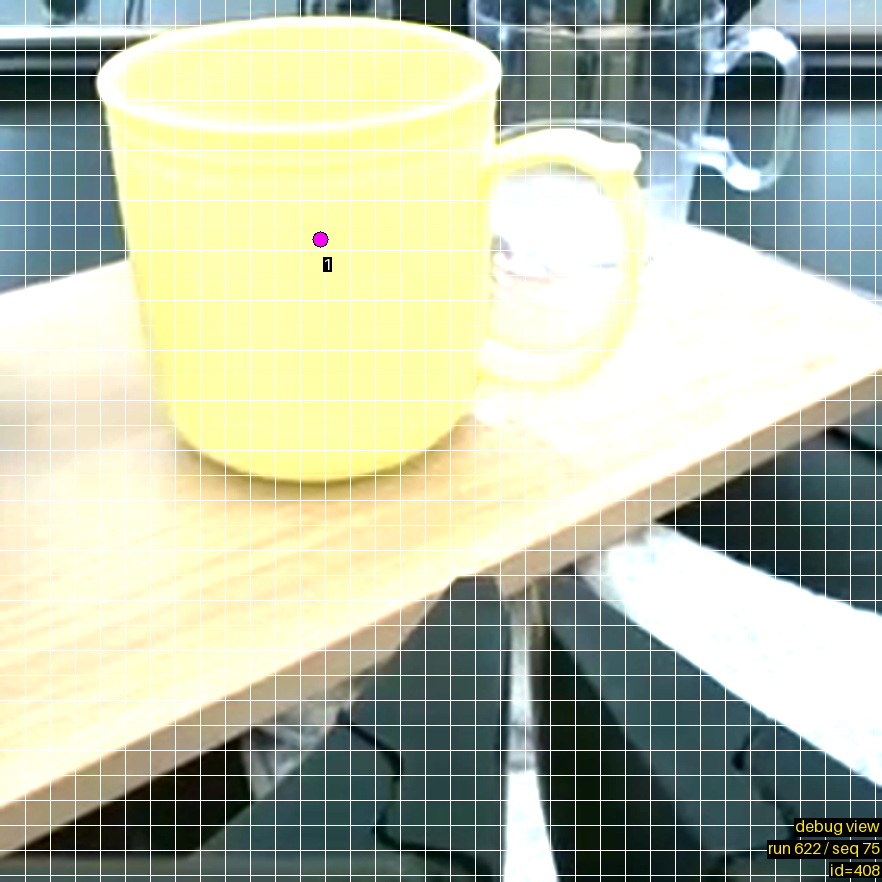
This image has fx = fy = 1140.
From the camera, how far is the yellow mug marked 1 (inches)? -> 9.4
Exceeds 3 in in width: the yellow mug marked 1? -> yes
